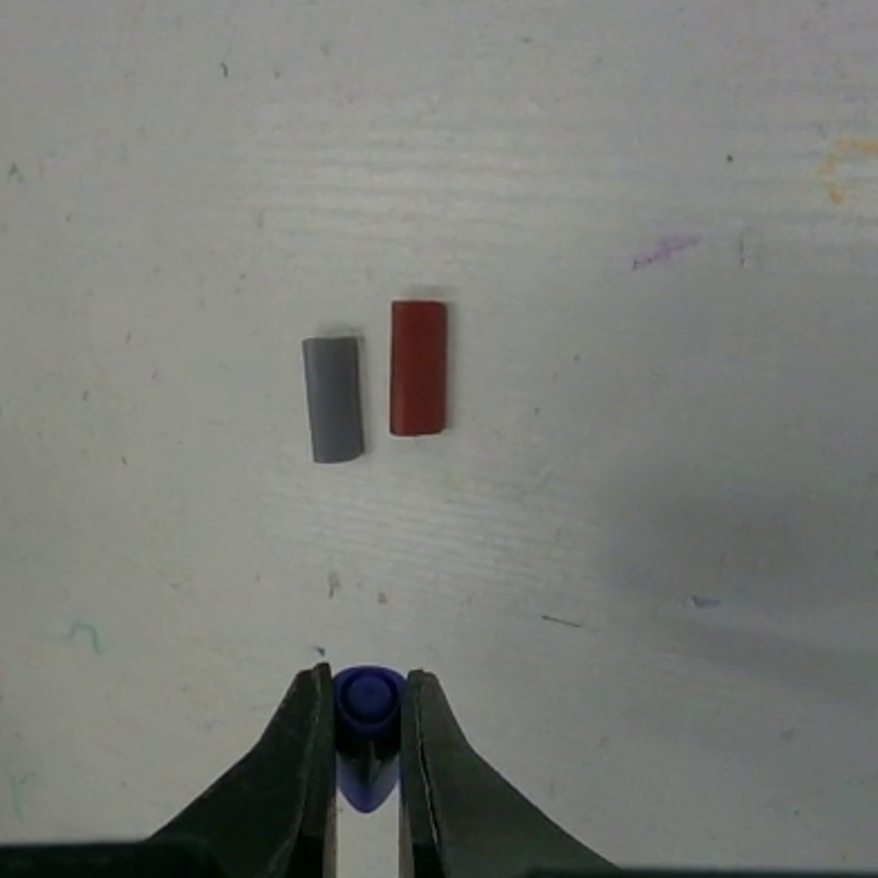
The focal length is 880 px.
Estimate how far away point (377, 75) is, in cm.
19.6
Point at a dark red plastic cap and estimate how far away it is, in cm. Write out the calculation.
Position in the image: (419, 321)
Edges: (418, 301), (418, 435)
Apparent size = 435 - 301 = 134 px
Real size: about 3.0 cm
Distance from the camera = focal length * real size / apparent size = 880 * 3.0 / 134 = 19.7 cm
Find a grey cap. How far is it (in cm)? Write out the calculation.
Position in the image: (330, 357)
Edges: (330, 336), (336, 462)
Apparent size = sqrt((336 - 330)^2 + (462 - 336)^2) = 126 px
Real size: about 3.0 cm
Distance from the camera = focal length * real size / apparent size = 880 * 3.0 / 126 = 21.0 cm
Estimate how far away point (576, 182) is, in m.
0.178
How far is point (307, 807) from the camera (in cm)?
8.9
